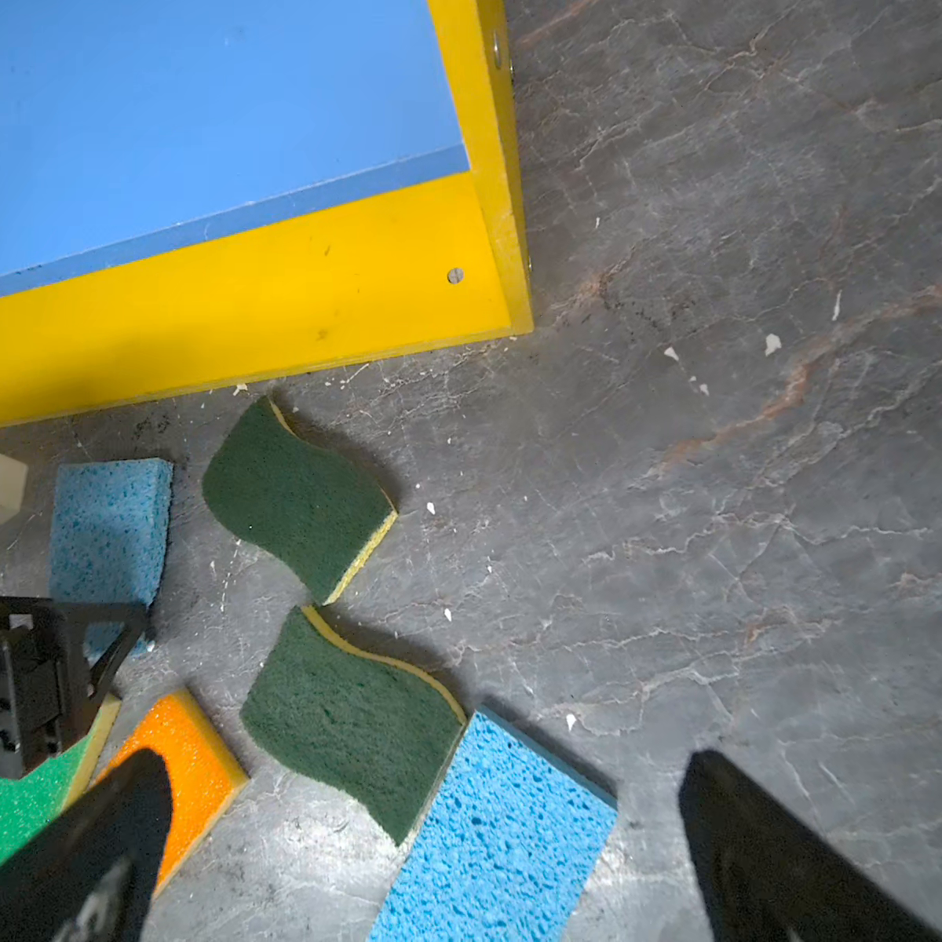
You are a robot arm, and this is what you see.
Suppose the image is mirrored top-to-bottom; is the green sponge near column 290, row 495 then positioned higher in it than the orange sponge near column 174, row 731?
No
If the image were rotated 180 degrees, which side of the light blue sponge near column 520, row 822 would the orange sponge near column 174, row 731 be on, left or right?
Right
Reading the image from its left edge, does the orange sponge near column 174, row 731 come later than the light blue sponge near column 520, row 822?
No
